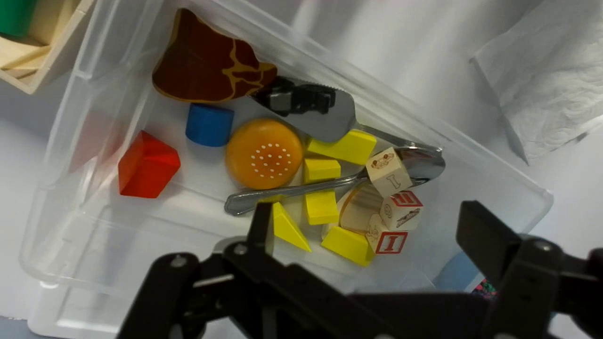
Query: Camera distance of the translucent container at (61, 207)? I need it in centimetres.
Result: 31.1
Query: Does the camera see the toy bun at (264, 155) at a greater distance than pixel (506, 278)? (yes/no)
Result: Yes
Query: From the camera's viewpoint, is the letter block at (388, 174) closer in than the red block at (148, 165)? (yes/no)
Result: No
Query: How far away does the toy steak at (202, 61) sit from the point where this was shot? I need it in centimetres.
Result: 26.0
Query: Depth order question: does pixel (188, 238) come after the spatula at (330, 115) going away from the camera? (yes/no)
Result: Yes
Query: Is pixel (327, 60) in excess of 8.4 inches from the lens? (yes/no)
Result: Yes
